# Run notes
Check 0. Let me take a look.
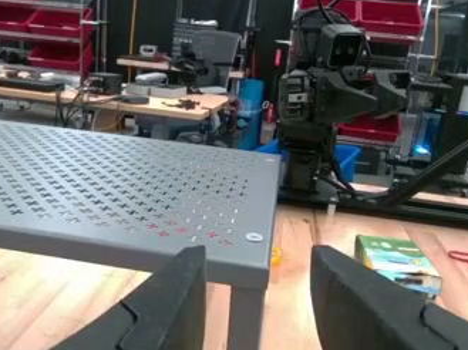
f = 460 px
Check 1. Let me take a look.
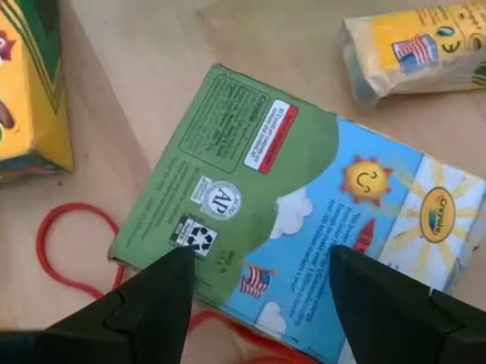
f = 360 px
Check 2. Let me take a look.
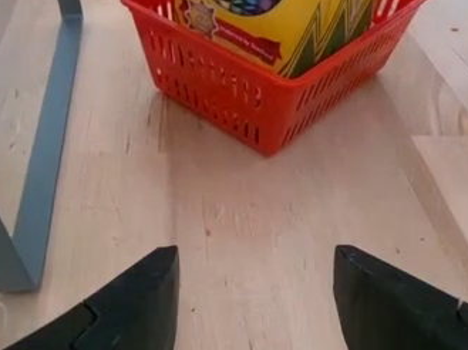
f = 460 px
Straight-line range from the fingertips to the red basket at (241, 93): 13.3 cm.
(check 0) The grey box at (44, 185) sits 21.8 cm from the gripper's fingertips.
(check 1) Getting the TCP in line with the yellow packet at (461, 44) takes 6.9 cm right and 6.5 cm up.
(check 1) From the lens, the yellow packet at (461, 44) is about 12.3 cm away.
